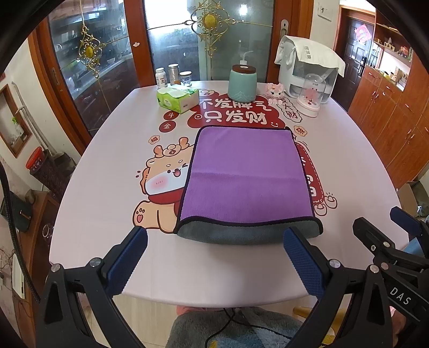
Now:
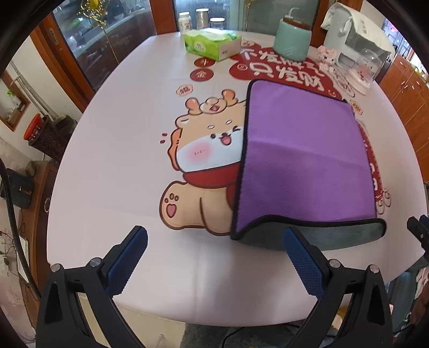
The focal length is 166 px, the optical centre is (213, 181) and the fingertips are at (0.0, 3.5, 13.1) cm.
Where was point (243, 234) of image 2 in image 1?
[178, 229]
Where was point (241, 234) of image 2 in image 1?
[177, 229]
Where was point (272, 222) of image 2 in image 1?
[197, 221]
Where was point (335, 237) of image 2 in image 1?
[259, 234]
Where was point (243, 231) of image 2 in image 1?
[178, 228]
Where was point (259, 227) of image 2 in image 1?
[188, 224]
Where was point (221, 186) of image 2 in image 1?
[171, 202]
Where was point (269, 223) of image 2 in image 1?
[195, 221]
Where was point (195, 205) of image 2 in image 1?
[154, 215]
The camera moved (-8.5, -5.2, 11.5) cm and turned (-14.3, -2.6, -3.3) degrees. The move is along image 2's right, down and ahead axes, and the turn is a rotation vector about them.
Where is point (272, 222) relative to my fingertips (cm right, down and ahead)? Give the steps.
Same point in image 1: (197, 221)
Lens distortion: small
Without the rotation = (197, 221) rotated by (14.3, 2.6, 3.3) degrees = (204, 178)
Parallax in x = 204 - 272 = -68 px
Pixels from centre = 204 - 213 = -9 px
Depth = (focal length * move right - pixels from centre * move ahead) / parallax = (166 * (-8.5) - (-9) * 11.5) / (-68) = (-1411 - (-103.5)) / (-68) = -1307.5 / (-68) = 19.2 cm
Right of the camera: about 7.3 cm
Down from the camera: about 5.1 cm
Offset = (right, down, depth) - fingertips = (7.3, 5.1, 19.2) - (0.0, 3.5, 13.1) = (7.3, 1.6, 6.1) cm
Between the fingers? no
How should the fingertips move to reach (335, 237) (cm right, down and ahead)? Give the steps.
Same point in image 1: (259, 234)
Lens distortion: too large to triangulate
Depth by eye: about 18.3 cm
Right of the camera: about 18.0 cm
Down from the camera: about 8.3 cm
Offset = (right, down, depth) - fingertips = (18.0, 8.3, 18.3) - (0.0, 3.5, 13.1) = (18.0, 4.8, 5.2) cm
Between the fingers? no
